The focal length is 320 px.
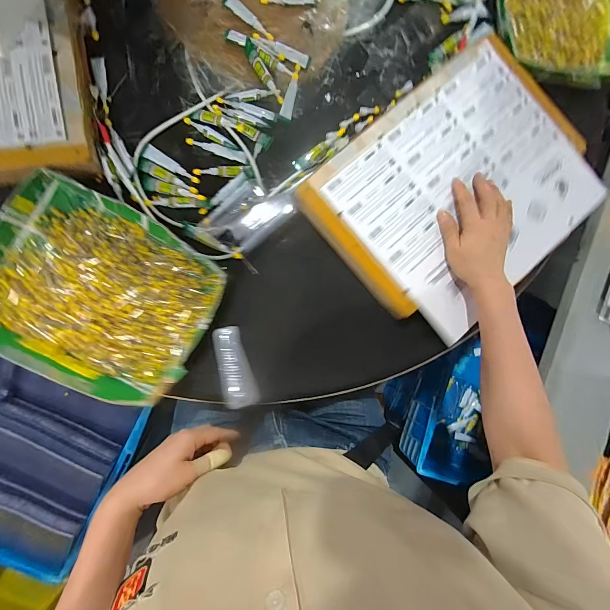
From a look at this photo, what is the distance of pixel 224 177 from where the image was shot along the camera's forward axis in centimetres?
43.6

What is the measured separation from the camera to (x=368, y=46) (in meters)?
0.489

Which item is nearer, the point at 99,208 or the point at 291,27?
the point at 99,208

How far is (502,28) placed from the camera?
49.4 centimetres

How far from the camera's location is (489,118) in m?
0.459

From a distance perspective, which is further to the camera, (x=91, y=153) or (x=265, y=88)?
(x=265, y=88)

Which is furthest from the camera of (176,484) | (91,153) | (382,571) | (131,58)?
(131,58)

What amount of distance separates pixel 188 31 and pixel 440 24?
0.378 meters

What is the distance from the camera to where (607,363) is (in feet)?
1.623

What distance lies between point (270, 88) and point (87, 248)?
1.053ft

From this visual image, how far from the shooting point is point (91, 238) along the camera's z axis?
0.406 meters

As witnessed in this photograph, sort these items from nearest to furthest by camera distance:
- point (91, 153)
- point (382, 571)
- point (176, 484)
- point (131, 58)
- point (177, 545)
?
point (382, 571)
point (177, 545)
point (176, 484)
point (91, 153)
point (131, 58)

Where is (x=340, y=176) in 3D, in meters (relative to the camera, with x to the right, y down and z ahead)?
(0.047, -0.168, 0.425)

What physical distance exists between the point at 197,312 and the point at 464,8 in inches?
23.63

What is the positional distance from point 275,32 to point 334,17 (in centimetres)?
9.3

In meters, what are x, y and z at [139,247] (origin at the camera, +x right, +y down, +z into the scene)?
(-0.211, -0.072, 0.416)

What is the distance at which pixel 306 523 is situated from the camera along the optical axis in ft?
0.736

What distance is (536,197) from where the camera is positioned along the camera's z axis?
45.5 centimetres

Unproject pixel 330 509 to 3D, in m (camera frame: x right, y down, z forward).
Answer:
(0.020, 0.158, 0.244)

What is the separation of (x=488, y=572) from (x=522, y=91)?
23.06 inches

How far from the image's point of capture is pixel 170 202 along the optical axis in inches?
16.71

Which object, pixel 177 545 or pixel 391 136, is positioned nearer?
pixel 177 545

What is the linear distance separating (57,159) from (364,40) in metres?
0.452
